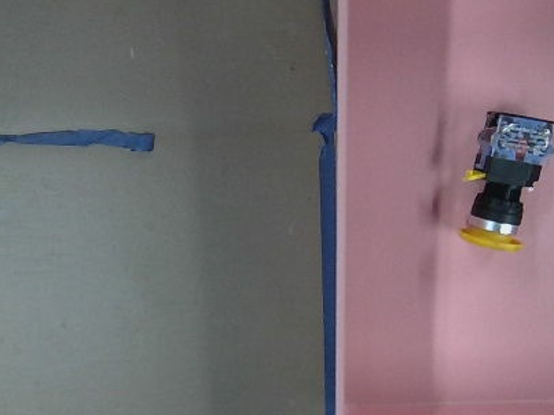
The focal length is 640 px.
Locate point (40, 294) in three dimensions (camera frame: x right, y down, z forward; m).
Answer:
(-0.152, 0.056, 0.416)

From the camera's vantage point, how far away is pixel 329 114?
0.38 metres

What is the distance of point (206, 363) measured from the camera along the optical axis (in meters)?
0.42

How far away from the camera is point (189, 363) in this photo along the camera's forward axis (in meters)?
0.42

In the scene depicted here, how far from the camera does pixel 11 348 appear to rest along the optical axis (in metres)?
0.42

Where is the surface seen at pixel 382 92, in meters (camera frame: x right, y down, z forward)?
(0.062, -0.067, 0.377)

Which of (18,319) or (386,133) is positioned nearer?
(386,133)

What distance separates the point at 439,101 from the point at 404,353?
0.16 m

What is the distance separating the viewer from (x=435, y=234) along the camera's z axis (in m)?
0.39

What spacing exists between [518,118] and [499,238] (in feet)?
0.22

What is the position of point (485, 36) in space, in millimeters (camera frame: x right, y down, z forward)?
(119, -98, 368)

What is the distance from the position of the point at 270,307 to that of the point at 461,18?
0.684 ft

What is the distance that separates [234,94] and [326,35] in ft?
0.21

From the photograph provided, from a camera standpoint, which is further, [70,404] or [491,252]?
[70,404]

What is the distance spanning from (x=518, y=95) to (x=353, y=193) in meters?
0.11

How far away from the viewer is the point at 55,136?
39.3 cm

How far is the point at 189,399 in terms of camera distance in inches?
16.91

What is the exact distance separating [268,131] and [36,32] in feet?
0.47

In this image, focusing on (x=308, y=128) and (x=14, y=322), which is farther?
(x=14, y=322)

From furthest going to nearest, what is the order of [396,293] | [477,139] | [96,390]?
[96,390]
[396,293]
[477,139]

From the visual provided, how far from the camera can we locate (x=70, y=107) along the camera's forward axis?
1.278 feet

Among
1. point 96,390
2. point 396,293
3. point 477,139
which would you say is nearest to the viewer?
point 477,139

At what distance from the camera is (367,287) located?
40.2 cm
